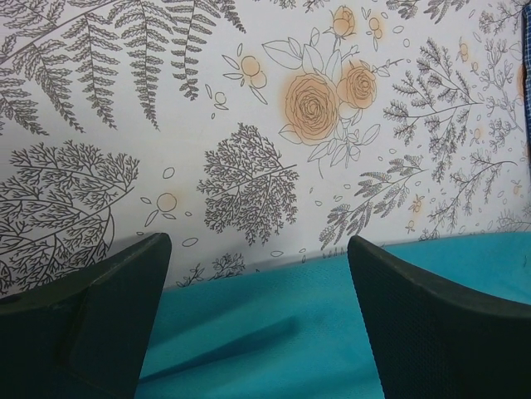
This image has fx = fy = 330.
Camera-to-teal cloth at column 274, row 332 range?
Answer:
17.5 cm.
